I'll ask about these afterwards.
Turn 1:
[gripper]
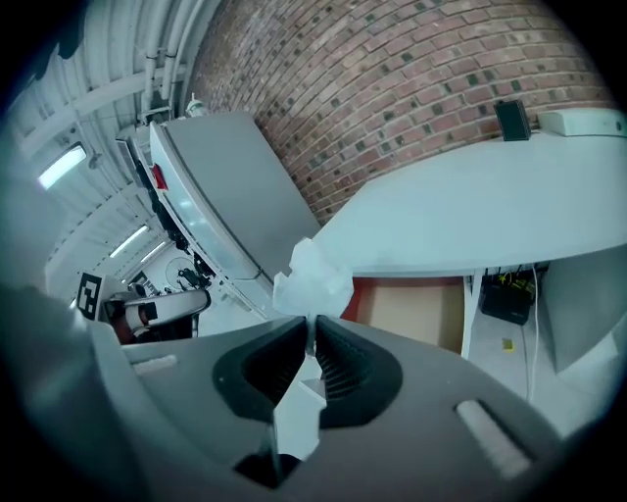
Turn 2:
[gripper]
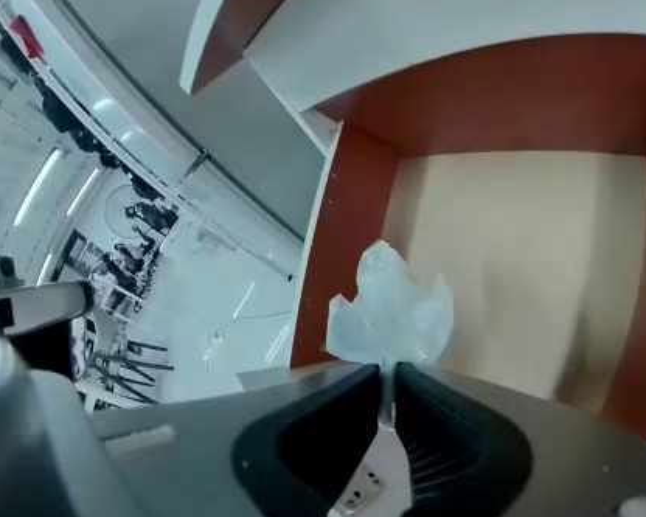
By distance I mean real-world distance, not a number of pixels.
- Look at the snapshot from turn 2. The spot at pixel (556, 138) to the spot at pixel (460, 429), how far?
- Around 215 mm.
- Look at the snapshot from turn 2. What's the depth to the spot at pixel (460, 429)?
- It's 56 mm away.
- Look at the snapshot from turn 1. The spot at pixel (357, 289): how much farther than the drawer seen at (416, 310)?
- Close to 133 mm.
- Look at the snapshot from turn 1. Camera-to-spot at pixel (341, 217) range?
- Its depth is about 465 mm.
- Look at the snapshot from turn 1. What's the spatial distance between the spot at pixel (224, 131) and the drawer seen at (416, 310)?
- Just about 1082 mm.
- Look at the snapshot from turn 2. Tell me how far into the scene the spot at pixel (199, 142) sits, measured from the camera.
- Maybe 478 mm.
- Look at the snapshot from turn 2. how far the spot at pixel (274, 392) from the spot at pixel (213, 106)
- Close to 598 mm.
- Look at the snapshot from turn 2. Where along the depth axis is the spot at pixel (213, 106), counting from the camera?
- 475 mm.
